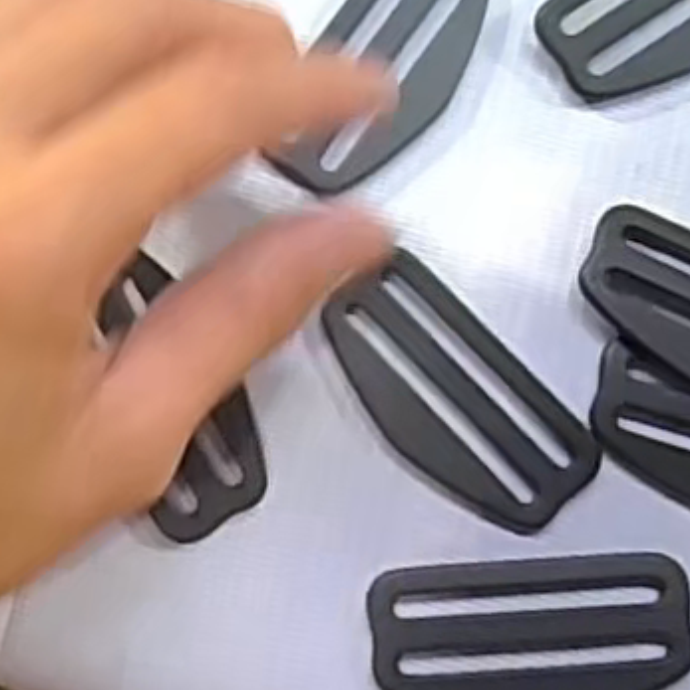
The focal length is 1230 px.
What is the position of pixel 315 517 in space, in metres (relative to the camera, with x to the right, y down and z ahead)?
(-0.006, 0.033, 0.239)

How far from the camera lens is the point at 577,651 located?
9.45 inches

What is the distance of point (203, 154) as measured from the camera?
174mm

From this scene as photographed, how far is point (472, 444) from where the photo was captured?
9.54 inches

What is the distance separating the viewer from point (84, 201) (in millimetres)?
162

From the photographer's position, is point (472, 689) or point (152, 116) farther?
point (472, 689)

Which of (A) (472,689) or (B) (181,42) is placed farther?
(A) (472,689)

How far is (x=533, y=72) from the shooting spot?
0.253 metres

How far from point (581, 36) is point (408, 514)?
10.1cm

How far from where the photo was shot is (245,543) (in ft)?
0.779

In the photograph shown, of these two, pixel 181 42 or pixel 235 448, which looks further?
pixel 235 448

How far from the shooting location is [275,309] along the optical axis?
19.3cm

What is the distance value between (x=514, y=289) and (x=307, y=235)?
67mm

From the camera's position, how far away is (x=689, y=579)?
0.791ft

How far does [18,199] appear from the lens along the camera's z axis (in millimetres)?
160

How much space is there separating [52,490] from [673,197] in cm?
14.0

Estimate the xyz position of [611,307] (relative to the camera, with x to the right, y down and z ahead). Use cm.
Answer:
(5.1, -0.8, 24.2)

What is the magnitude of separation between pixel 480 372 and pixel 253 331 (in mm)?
67

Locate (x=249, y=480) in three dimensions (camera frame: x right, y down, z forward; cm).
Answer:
(-1.8, 2.5, 23.7)

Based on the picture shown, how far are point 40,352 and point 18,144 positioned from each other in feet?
0.093

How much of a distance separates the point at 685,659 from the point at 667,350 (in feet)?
0.186
